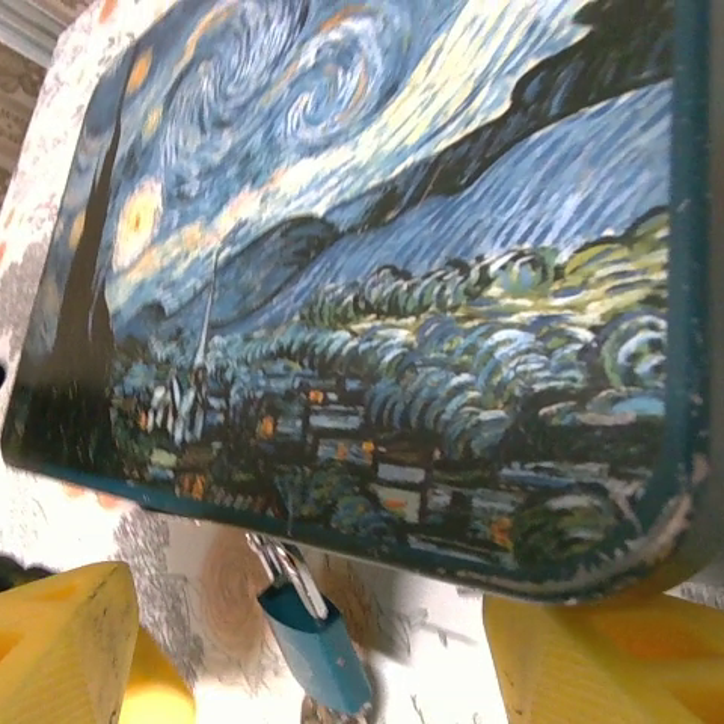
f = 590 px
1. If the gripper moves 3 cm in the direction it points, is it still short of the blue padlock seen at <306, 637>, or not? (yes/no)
No.
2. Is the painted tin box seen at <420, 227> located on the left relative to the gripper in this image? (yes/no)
No.
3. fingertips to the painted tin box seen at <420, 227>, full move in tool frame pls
Right: 1.4 cm, up: 5.6 cm, forward: 0.5 cm.
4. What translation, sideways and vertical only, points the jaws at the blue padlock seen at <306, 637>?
Left: 0.0 cm, down: 3.3 cm.
